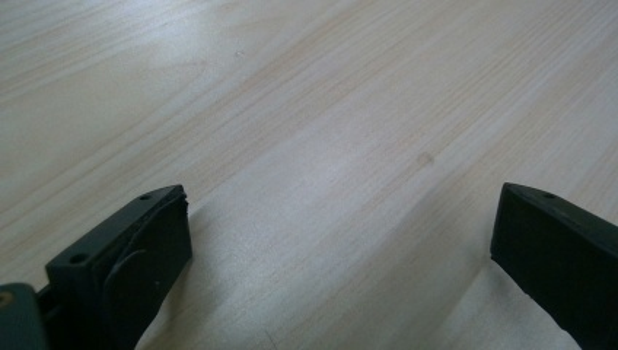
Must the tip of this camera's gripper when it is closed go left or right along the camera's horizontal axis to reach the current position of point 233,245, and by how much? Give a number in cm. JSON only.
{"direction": "left", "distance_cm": 3.3}

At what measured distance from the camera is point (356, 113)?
0.395 feet

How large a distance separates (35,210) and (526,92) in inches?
7.25

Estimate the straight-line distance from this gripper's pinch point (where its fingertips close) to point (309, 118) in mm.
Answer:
30

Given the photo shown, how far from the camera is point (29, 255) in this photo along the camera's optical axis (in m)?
0.094

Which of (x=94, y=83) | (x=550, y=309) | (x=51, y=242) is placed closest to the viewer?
(x=550, y=309)

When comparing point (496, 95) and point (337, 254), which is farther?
point (496, 95)

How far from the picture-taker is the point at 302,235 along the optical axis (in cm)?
10.0

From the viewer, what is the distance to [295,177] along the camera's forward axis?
0.108 meters

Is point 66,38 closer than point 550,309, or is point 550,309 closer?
point 550,309

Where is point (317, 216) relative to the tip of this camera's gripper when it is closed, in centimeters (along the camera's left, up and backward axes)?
(0.7, -0.6, 1.1)

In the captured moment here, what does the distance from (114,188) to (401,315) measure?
99 millimetres

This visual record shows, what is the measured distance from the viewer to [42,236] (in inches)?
3.79

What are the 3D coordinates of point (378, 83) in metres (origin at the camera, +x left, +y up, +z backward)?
(-0.028, 0.037, -0.126)

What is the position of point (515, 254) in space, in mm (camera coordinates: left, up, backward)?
(-53, -20, -80)

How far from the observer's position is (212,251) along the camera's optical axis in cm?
9.7

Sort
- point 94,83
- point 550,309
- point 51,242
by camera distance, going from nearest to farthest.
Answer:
point 550,309 → point 51,242 → point 94,83

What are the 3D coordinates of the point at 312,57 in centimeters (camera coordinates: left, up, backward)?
(-0.1, 4.9, -13.0)

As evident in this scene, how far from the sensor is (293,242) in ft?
0.325

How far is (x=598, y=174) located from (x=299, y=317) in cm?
11.9

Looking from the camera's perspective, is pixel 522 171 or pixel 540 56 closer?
pixel 522 171

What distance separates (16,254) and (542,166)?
0.176m

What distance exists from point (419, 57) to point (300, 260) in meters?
0.097

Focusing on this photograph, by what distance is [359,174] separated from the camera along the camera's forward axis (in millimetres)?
110

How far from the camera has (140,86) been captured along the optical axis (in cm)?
12.0

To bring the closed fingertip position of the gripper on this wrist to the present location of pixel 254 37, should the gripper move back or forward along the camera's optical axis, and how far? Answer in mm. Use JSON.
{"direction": "forward", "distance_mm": 20}

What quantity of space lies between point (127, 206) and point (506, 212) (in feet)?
0.308
